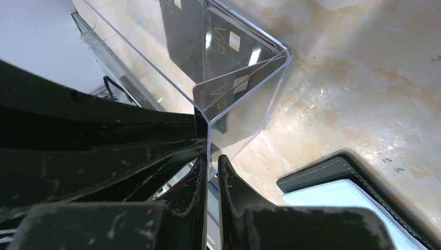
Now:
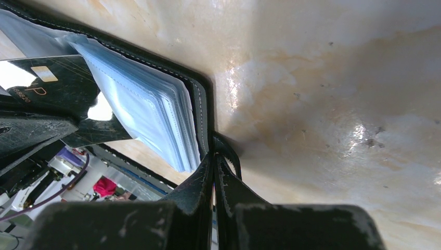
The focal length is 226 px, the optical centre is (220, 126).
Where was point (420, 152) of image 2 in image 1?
out of view
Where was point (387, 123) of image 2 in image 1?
out of view
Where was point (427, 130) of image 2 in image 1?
out of view
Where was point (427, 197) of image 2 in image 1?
out of view
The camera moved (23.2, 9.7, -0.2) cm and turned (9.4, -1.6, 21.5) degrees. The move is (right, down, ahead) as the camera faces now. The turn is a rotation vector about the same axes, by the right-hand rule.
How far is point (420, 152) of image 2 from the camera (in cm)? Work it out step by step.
Same point in image 1: out of view, so can't triangulate
Estimated depth ≈ 6.7 cm
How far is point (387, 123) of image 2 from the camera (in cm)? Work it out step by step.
Same point in image 1: out of view, so can't triangulate
Estimated depth ≈ 6.5 cm
